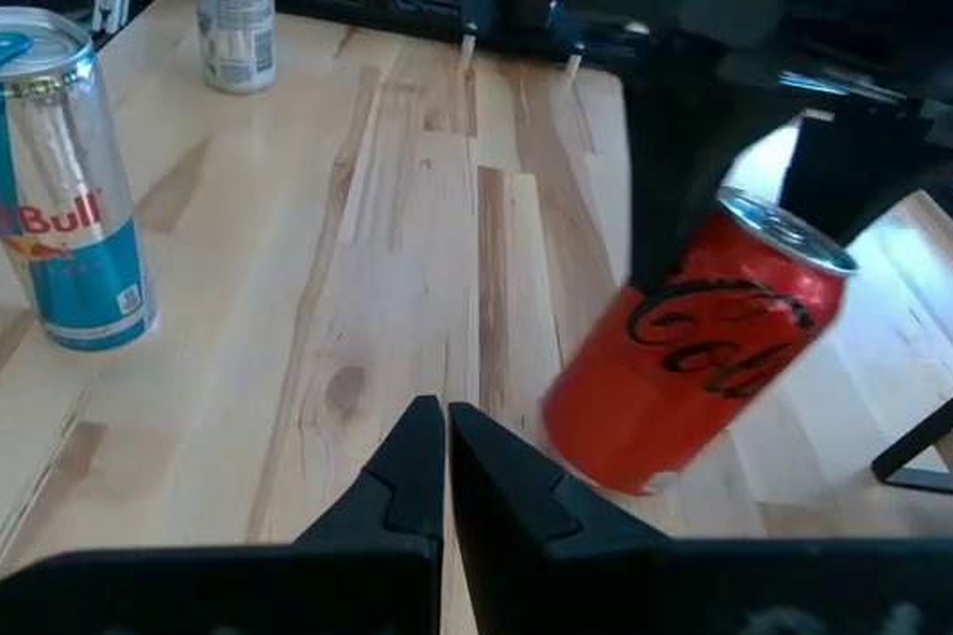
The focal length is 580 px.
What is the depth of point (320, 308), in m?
0.31
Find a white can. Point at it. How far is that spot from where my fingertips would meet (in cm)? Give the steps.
Where the fingertips would meet: at (458, 422), depth ≈ 10.9 cm
White can: at (238, 54), depth ≈ 43.0 cm
Forward = object depth − fingertip depth = 43.0 − 10.9 = 32.1 cm
Right of the fingertips ≈ -13.2 cm
Down from the fingertips ≈ -21.9 cm
Straight-line distance = √(forward² + right² + down²) = √(32.1² + (-13.2)² + (-21.9)²) = 41.0 cm
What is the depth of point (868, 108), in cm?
20.8
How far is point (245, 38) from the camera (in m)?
0.42
